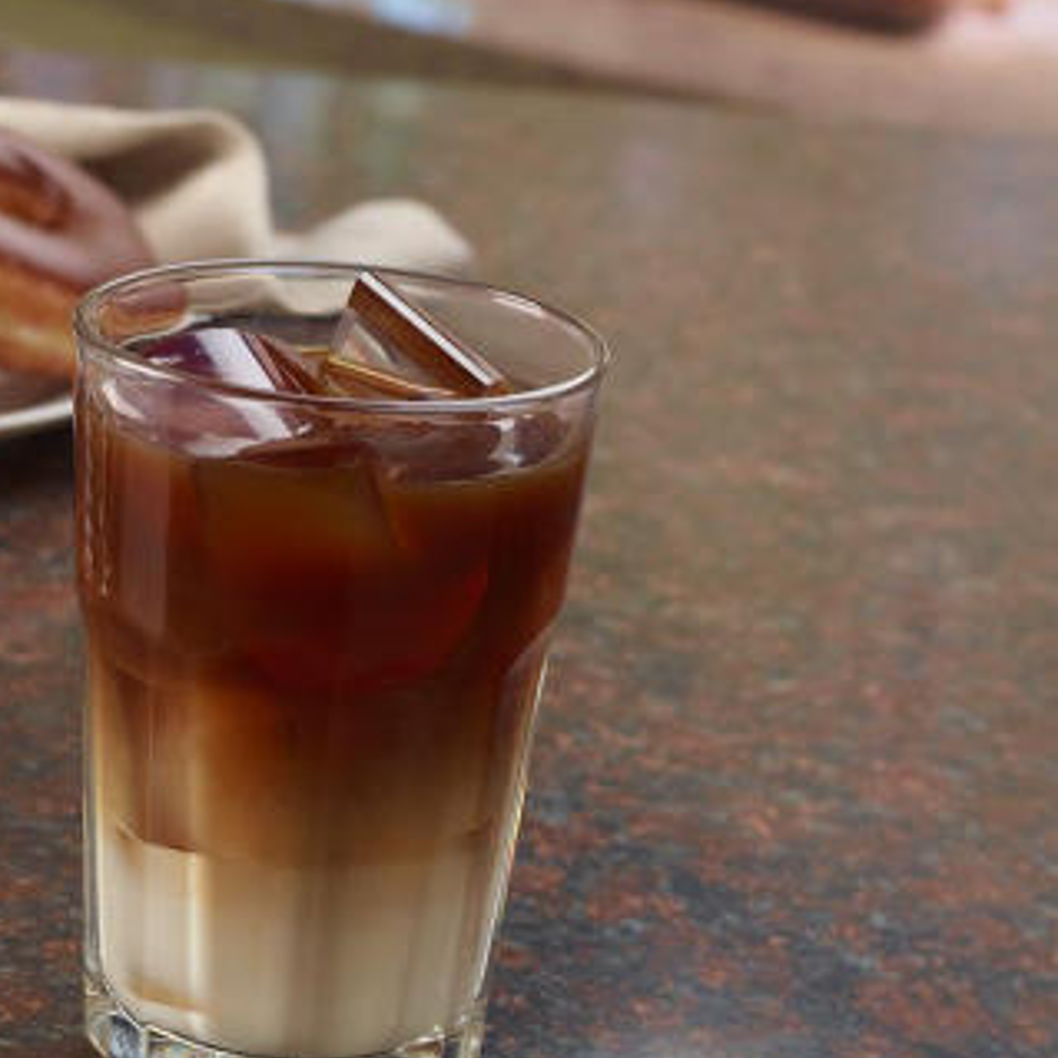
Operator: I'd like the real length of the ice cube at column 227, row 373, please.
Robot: 2.8 cm
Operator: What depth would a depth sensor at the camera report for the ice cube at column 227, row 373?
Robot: 52.4 cm
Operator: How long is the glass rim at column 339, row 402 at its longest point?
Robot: 8.1 cm
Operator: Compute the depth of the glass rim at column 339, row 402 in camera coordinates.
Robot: 50.6 cm
